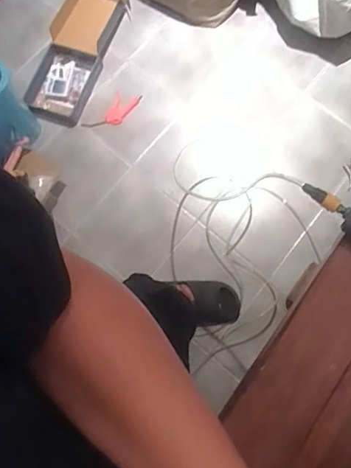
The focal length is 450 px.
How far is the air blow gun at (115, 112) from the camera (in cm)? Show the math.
Endpoints: (80, 126), (142, 96)
Physical span ≈ 24.4 cm
Apparent span = √((142 - 80)² + (126 - 96)²) = 69 px
Depth = focal length · physical span / apparent span = 450 · 24.4 / 69 = 159.1 cm
